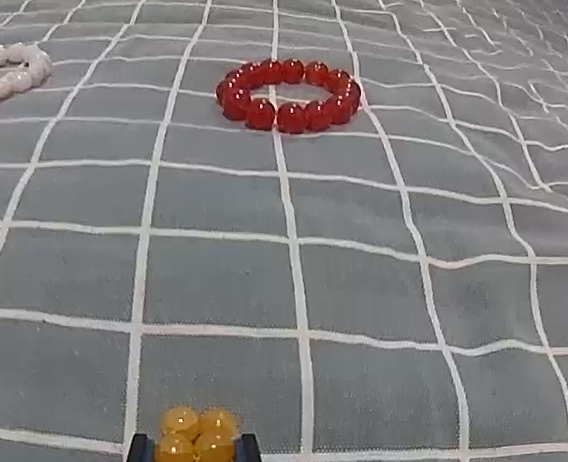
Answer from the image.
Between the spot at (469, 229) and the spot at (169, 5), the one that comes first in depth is the spot at (469, 229).
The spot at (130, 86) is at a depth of 10 inches.
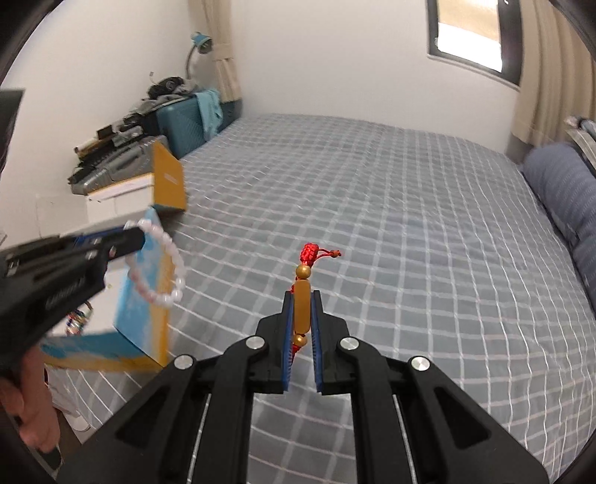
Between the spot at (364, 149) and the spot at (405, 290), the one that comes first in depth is the spot at (405, 290).
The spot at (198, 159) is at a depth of 32 inches.
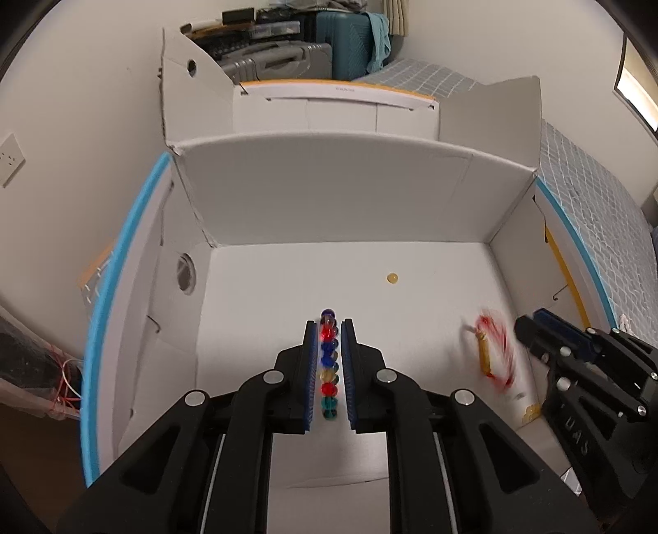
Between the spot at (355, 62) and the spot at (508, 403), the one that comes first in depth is the spot at (508, 403).
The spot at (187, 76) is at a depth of 6 inches.
